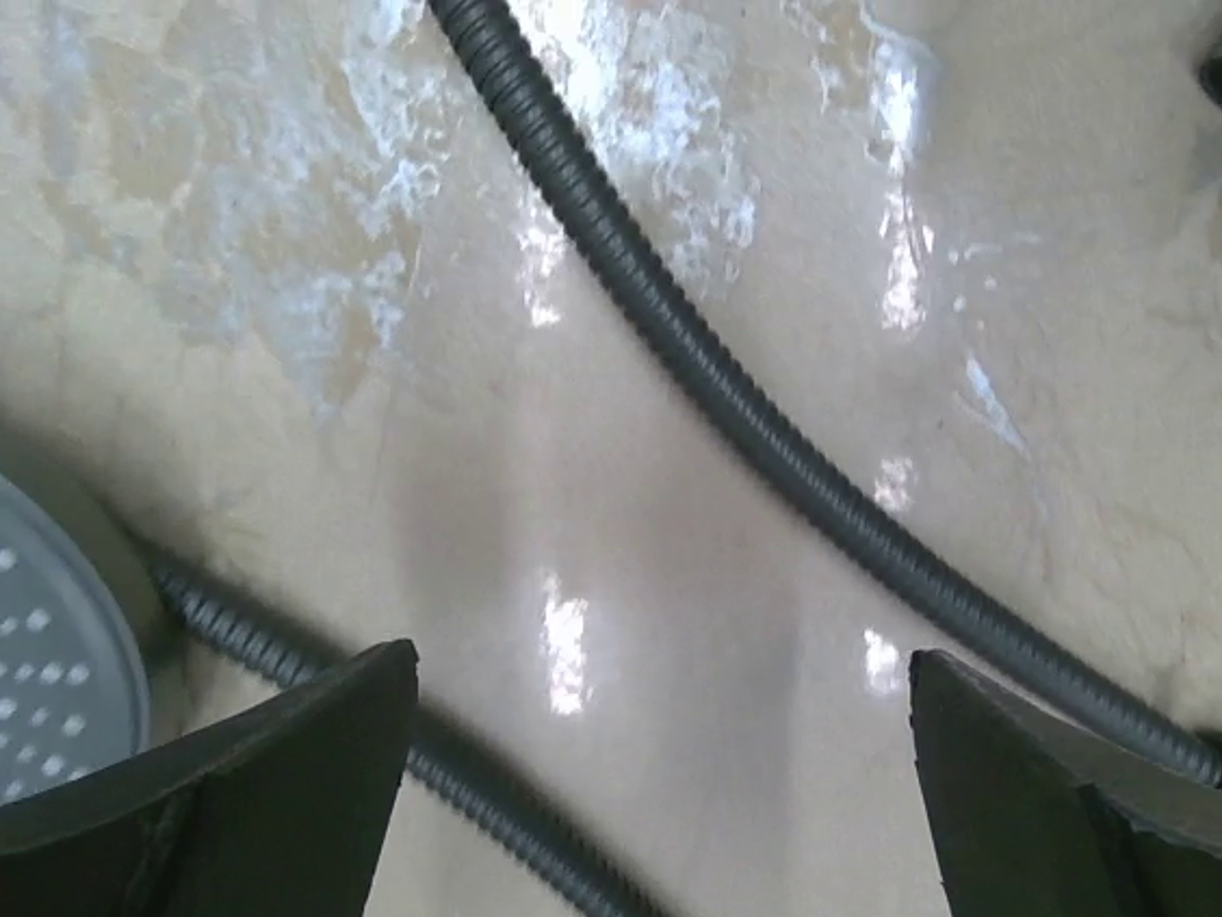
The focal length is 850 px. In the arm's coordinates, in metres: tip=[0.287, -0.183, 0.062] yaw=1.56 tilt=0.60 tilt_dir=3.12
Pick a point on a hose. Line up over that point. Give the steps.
Hose: at (516, 92)
Where the gripper would land: (668, 579)
Error right in the image ≈ -0.029 m
Error up in the image ≈ 0.103 m
Image right, in the arm's axes = (cos(yaw), sin(yaw)) = (cos(1.56), sin(1.56)) = (0.011, 1.000)
Image up, in the arm's axes = (-sin(yaw), cos(yaw)) = (-1.000, 0.011)
Move = error right × image right + error up × image up = -0.029 × (0.011, 1.000) + 0.103 × (-1.000, 0.011) = (-0.103, -0.028) m
New position = tip + move = (0.287, -0.183) + (-0.103, -0.028) = (0.184, -0.211) m
Distance to move = √((-0.103)² + (-0.028)²) = 0.107 m
Lined up already (within 0.02 m)? 0.107 ≥ 0.02, so no
